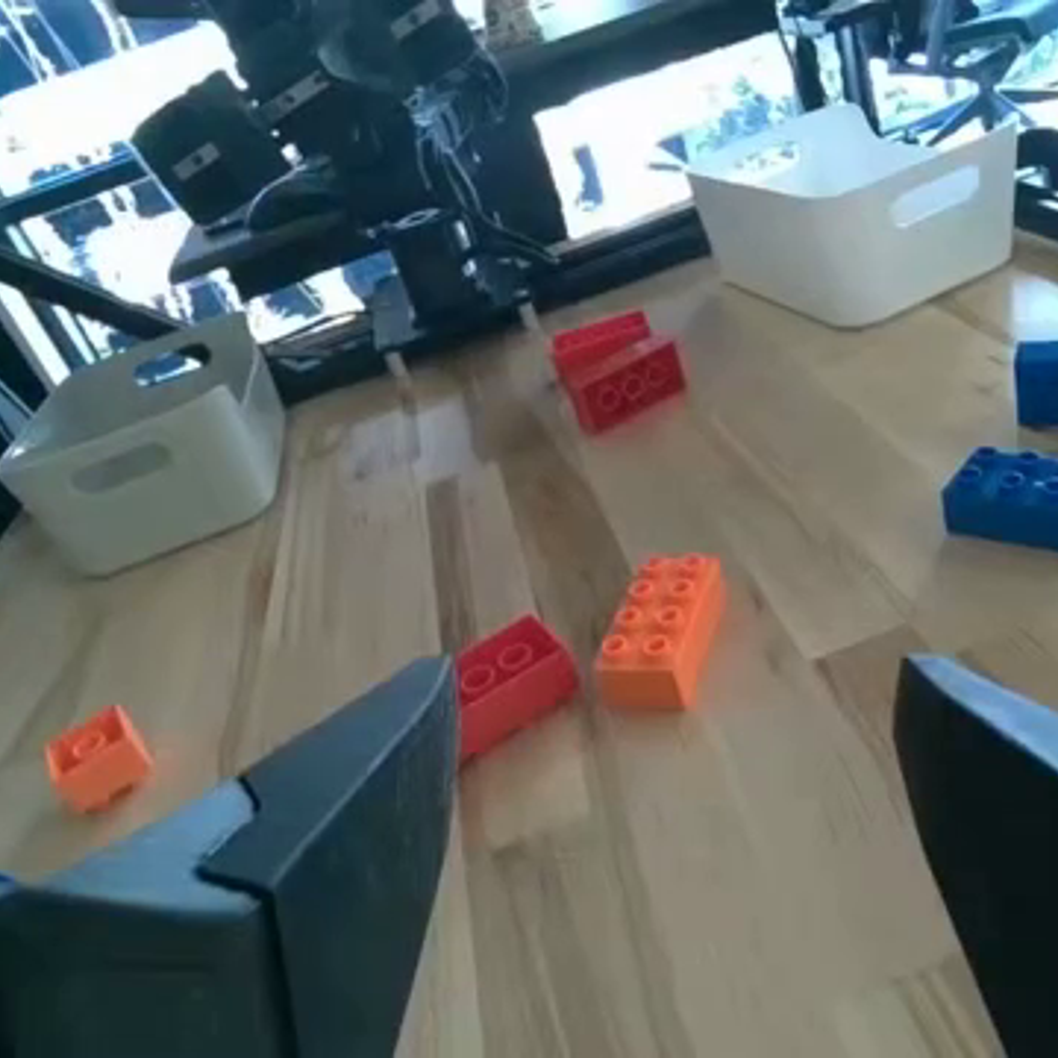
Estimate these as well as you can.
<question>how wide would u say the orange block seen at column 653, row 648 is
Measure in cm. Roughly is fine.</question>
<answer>4</answer>
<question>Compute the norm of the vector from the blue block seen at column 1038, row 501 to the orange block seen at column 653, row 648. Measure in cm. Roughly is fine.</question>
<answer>15</answer>
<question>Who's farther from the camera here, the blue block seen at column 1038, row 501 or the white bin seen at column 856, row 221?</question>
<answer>white bin</answer>
